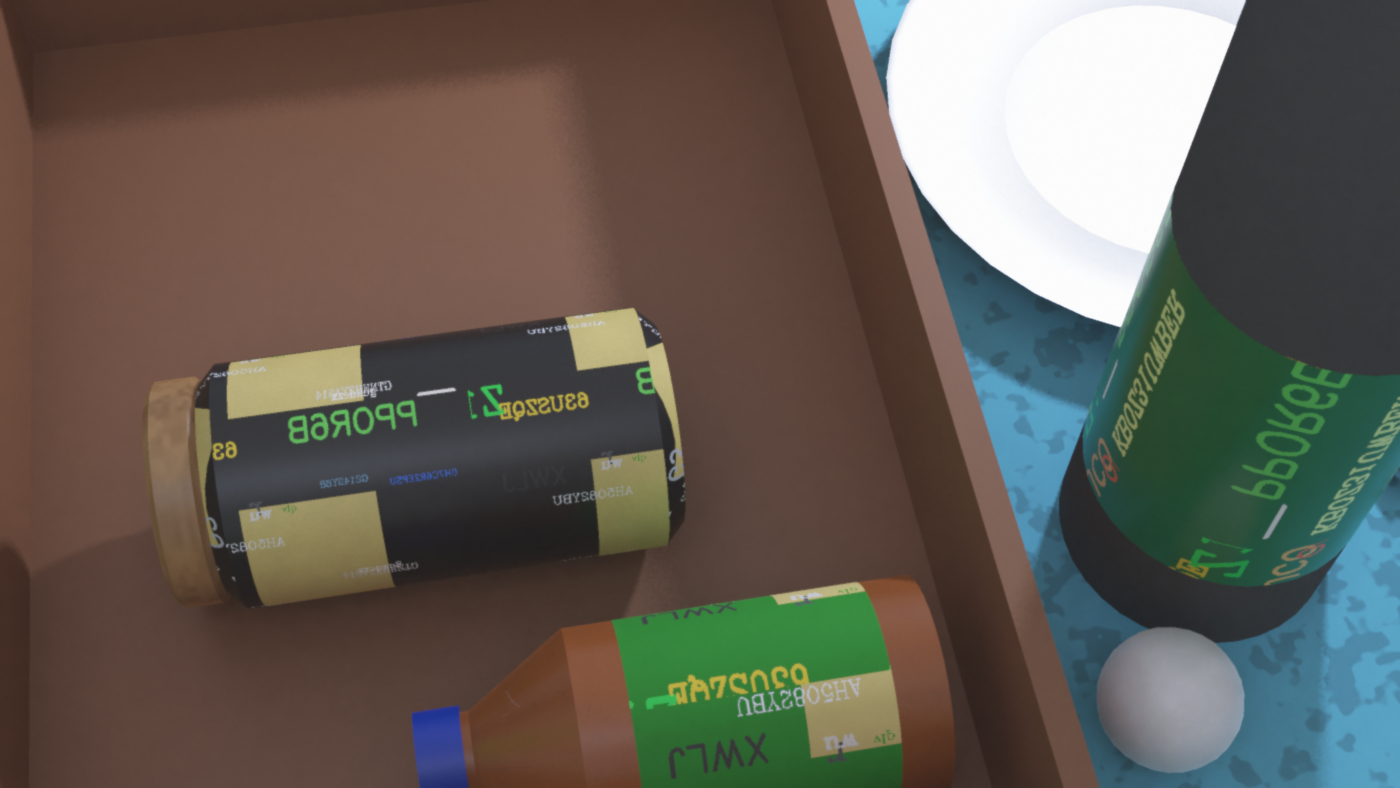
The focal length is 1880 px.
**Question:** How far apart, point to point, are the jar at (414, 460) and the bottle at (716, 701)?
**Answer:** Approximately 11 cm.

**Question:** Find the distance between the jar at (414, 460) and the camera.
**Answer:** About 54 cm from the camera.

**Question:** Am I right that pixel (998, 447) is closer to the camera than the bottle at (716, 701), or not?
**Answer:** No.

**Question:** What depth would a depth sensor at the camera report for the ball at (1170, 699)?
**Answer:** Roughly 54 cm.

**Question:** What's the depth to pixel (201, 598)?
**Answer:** I'd estimate 55 cm.

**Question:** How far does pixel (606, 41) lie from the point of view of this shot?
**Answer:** About 72 cm.

